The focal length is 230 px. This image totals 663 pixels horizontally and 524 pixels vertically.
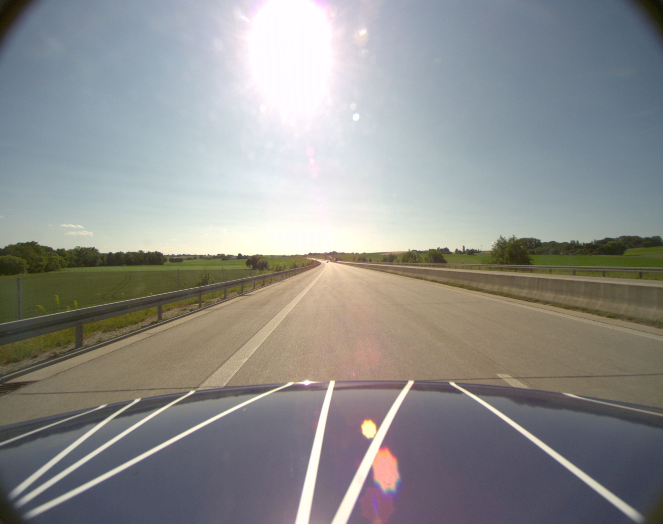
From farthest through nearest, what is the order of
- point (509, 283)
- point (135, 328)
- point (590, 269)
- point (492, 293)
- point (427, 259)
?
point (427, 259)
point (590, 269)
point (492, 293)
point (509, 283)
point (135, 328)

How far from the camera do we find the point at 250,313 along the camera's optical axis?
7.89m

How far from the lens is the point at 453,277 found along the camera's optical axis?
1351 cm

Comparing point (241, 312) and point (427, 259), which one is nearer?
point (241, 312)

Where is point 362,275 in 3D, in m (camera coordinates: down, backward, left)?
(1.17, -24.56, -3.09)

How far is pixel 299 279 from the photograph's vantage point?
21729mm

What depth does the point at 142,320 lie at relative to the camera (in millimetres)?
6633

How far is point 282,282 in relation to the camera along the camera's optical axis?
19.1 m

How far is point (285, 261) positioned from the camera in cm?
5132

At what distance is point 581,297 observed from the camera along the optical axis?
6507mm

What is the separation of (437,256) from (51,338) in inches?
2425

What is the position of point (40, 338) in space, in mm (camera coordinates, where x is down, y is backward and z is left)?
(1214, -3823, 4794)

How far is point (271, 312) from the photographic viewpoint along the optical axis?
799 centimetres

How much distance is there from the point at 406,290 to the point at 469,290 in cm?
288

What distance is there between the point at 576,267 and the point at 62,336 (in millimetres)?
28380

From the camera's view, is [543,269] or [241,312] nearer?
[241,312]

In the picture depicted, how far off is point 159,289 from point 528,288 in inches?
2814

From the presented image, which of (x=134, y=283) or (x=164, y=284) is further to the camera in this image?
(x=134, y=283)

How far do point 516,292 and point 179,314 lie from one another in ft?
40.0

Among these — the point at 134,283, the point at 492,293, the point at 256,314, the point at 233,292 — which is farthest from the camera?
the point at 134,283

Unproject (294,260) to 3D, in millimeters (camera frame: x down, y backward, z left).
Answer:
(-1347, -69386, 11419)

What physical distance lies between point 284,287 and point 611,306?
1410 cm

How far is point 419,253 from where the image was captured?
73201mm
